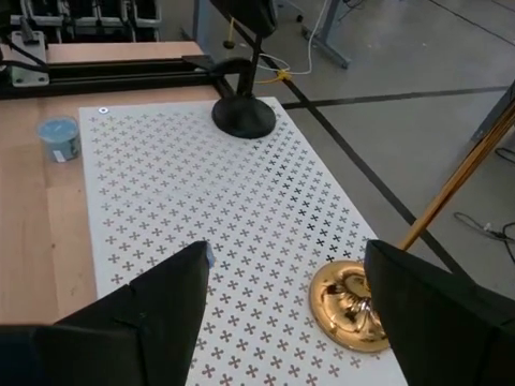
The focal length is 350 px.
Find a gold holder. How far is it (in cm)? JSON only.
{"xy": [348, 317], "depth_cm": 22.3}
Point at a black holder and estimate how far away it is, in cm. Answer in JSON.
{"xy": [245, 118], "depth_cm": 35.3}
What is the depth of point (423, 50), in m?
3.448
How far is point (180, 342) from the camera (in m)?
0.080
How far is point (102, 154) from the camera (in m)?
0.299
